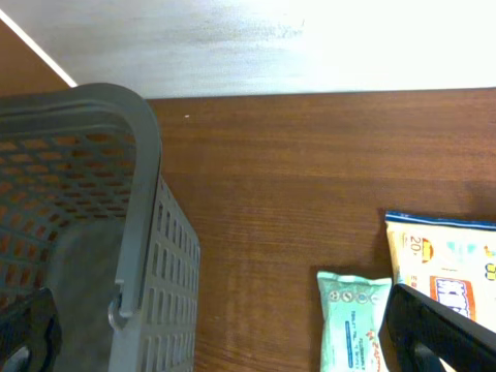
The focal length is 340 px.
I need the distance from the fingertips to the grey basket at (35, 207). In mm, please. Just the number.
439
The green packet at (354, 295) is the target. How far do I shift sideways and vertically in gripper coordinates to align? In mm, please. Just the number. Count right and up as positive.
(155, -217)
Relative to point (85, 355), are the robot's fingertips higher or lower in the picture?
higher
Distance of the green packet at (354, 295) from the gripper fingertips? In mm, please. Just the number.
352
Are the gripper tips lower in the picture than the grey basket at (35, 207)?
yes
